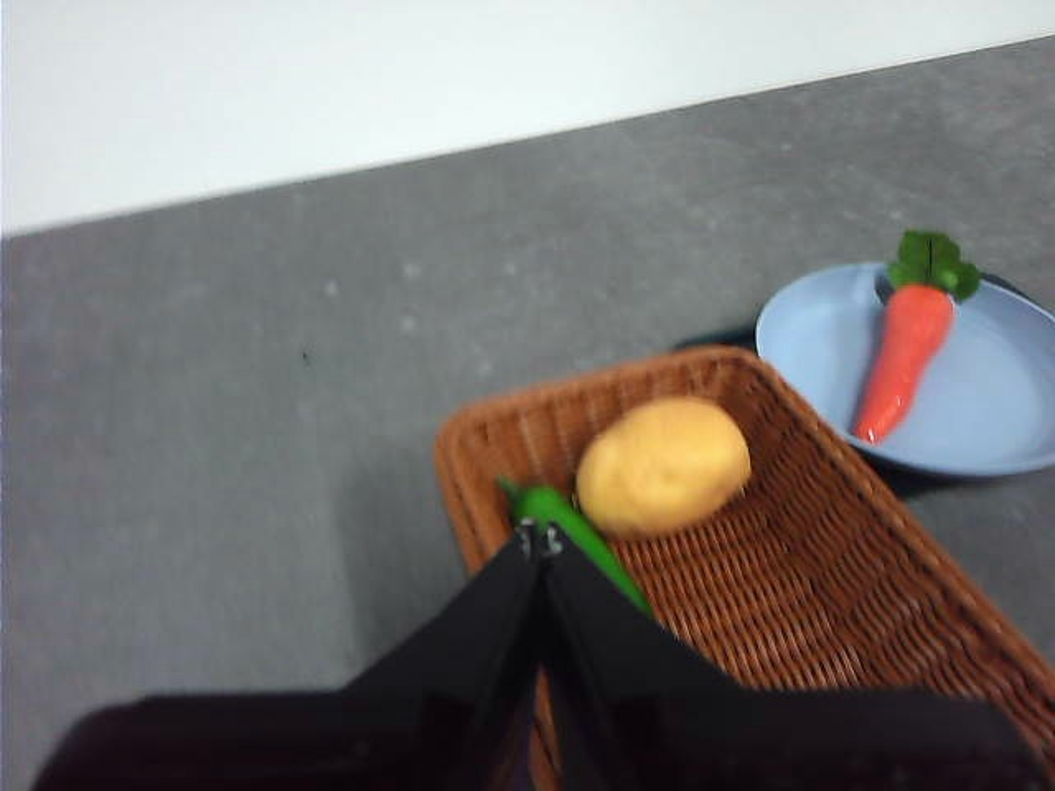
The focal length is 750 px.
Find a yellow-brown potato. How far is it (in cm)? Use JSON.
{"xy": [668, 465], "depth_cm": 36.3}
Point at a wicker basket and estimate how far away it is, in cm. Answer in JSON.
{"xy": [811, 585], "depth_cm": 37.3}
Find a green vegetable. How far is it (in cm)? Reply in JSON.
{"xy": [928, 256], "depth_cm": 53.7}
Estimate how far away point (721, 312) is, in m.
0.558
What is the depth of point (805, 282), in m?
0.547
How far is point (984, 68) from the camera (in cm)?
88.2
